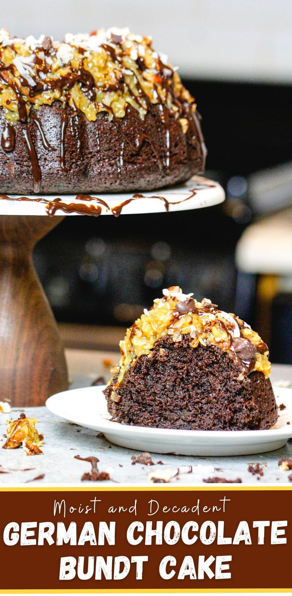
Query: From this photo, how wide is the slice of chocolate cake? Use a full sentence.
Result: Measured across, the slice of chocolate cake comes to 8.9 cm.
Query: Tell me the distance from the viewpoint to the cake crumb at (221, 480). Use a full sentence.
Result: The distance from the camera to the cake crumb at (221, 480) is 64.8 cm.
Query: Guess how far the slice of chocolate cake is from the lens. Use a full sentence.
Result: The camera is separated from the slice of chocolate cake by 68.9 cm.
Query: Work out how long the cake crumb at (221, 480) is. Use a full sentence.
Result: The length of the cake crumb at (221, 480) is about 2.2 cm.
